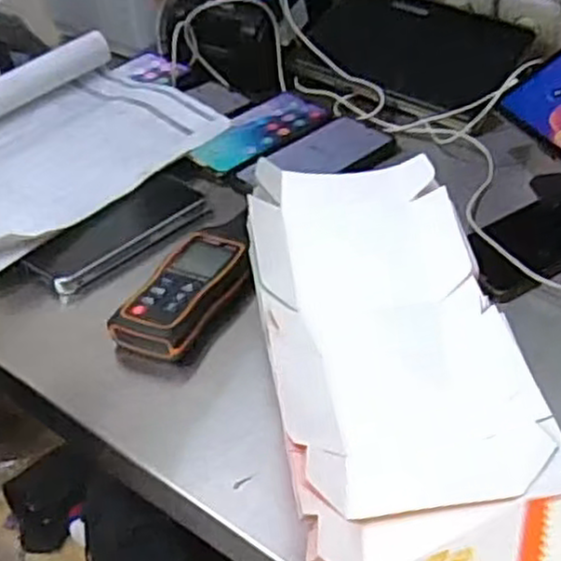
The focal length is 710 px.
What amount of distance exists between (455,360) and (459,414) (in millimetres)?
44

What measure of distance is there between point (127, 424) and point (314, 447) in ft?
0.772

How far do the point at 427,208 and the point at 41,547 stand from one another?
473mm

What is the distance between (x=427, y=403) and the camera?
1.559 ft

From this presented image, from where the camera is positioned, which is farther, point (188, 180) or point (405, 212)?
point (188, 180)

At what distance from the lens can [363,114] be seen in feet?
2.619

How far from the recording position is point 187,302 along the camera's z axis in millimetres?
547

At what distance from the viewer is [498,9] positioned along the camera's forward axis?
2.967 ft

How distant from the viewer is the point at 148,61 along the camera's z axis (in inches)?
35.05

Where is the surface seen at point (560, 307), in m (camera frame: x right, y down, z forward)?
(0.227, 0.021, 0.554)

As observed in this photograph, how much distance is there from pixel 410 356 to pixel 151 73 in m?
0.534

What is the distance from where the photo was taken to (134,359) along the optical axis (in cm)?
54.5

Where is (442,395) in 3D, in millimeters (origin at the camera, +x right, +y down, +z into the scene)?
(111, 79, 473)

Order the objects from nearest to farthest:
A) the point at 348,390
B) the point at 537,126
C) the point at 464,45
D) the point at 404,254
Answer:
the point at 348,390 < the point at 404,254 < the point at 537,126 < the point at 464,45

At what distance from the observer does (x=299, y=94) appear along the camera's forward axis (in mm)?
837

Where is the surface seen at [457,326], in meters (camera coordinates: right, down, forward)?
(0.128, 0.033, 0.503)

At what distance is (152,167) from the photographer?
69.4 centimetres

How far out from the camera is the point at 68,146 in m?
0.708

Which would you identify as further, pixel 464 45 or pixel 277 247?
pixel 464 45

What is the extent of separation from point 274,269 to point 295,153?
0.233 meters

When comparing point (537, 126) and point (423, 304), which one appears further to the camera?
point (537, 126)

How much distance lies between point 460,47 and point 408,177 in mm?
333

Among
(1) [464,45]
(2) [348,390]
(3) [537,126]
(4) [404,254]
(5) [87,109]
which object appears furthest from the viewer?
(1) [464,45]
